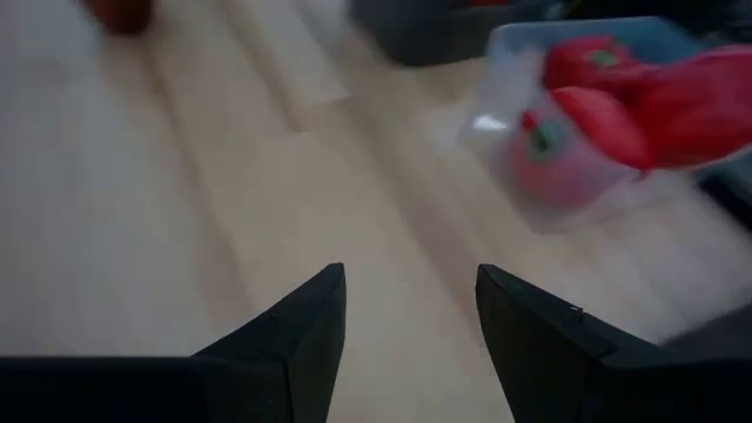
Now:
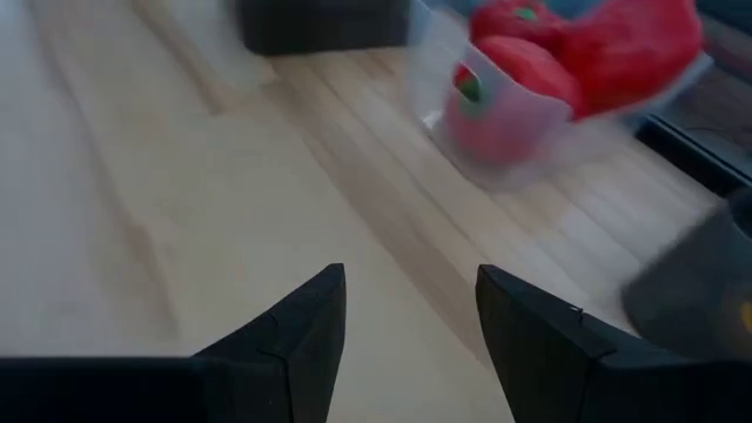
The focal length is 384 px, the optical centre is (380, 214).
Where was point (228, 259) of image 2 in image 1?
[299, 274]
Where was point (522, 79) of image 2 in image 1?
[590, 136]
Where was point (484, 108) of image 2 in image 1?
[548, 157]
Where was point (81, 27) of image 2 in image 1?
[180, 32]
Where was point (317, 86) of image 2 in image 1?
[387, 106]
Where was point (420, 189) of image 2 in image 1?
[474, 223]
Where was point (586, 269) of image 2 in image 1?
[627, 321]
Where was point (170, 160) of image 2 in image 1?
[253, 173]
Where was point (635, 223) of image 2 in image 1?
[684, 279]
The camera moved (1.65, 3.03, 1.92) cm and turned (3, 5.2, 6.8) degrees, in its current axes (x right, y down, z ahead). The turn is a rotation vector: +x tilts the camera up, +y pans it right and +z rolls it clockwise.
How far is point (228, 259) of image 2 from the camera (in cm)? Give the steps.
Match in image 1: (299, 274)
Lens distortion: small
Corrected for the turn = (299, 274) rotated by (-3, -5.2, -6.8) degrees = (270, 308)
Parallax in y = 308 − 259 = 49 px
Pixels from centre = 308 − 214 = 94 px
Depth = (focal length × move down − pixels from centre × move ahead) / parallax = (384 × 3.03 − 94 × 1.92) / 49 = (1163.52 − 180.48) / 49 = 983.04 / 49 = 20.1 cm
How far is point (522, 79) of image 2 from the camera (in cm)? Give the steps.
Match in image 1: (590, 136)
Lens distortion: small
Corrected for the turn = (590, 136) rotated by (-3, -5.2, -6.8) degrees = (536, 139)
Parallax in y = 139 − 79 = 60 px
Pixels from centre = 139 − 214 = -75 px
Depth = (focal length × move down − pixels from centre × move ahead) / parallax = (384 × 3.03 − (-75) × 1.92) / 60 = (1163.52 − (-144)) / 60 = 1307.52 / 60 = 21.8 cm
